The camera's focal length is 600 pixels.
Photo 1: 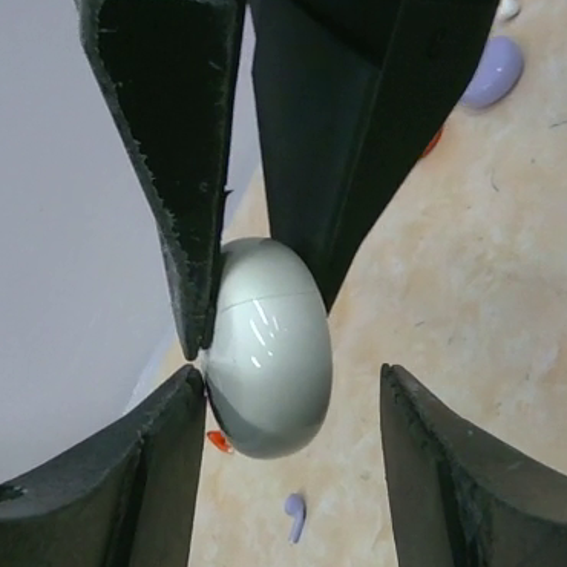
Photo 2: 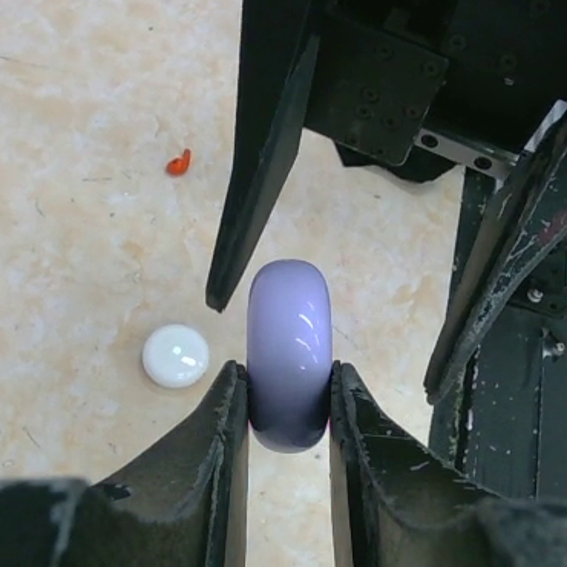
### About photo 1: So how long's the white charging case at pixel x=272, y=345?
I'd put the white charging case at pixel x=272, y=345 at 48 millimeters.

